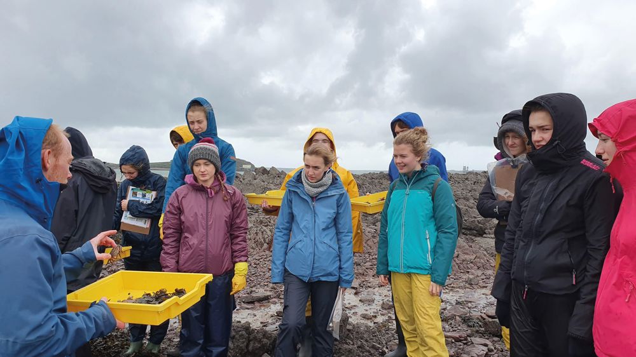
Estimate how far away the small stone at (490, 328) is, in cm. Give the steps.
Opposite edges: (482, 326), (501, 326)
Real size ≈ 21.8 cm
Apparent size = 501 - 482 = 19 px
Focal length ≈ 390 px
Distance = focal length × real size / apparent size = 390 × 21.8 / 19 = 447.5 cm
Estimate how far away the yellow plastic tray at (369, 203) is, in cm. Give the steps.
Opposite edges: (351, 203), (386, 196)
Real size ≈ 36.8 cm
Apparent size = √((386 - 351)² + (203 - 196)²) = 36 px
Distance = focal length × real size / apparent size = 390 × 36.8 / 36 = 398.7 cm
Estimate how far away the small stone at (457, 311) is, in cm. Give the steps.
Opposite edges: (446, 311), (468, 313)
Real size ≈ 29.2 cm
Apparent size = √((468 - 446)² + (313 - 311)²) = 22 px
Distance = focal length × real size / apparent size = 390 × 29.2 / 22 = 517.6 cm
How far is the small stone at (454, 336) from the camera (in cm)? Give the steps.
Opposite edges: (444, 336), (467, 336)
Real size ≈ 26.0 cm
Apparent size = 467 - 444 = 23 px
Distance = focal length × real size / apparent size = 390 × 26.0 / 23 = 440.9 cm
